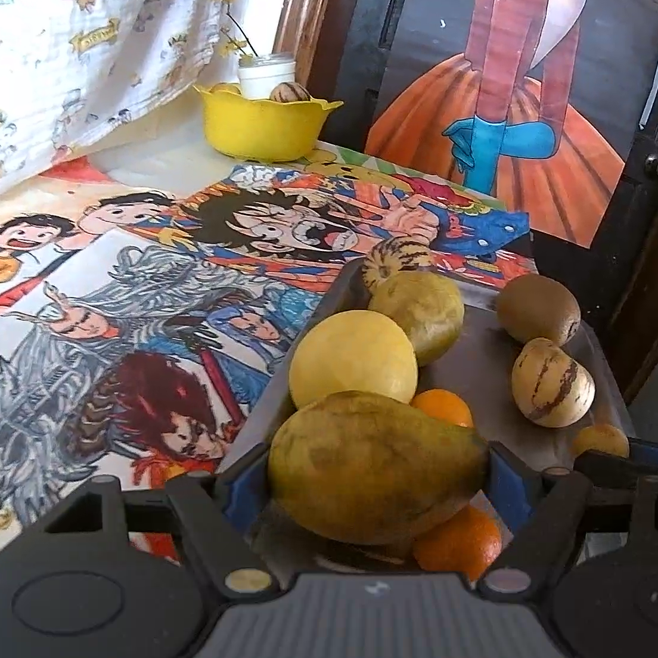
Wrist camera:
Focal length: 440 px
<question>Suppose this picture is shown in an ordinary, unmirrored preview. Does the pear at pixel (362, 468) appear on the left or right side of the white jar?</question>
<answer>right</answer>
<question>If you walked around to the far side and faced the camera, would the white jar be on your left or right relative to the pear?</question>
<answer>right</answer>
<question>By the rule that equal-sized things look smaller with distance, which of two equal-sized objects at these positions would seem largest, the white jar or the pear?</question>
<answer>the pear</answer>
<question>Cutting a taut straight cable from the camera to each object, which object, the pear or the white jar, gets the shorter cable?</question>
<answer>the pear</answer>
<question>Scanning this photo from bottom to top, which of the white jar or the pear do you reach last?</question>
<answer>the white jar</answer>
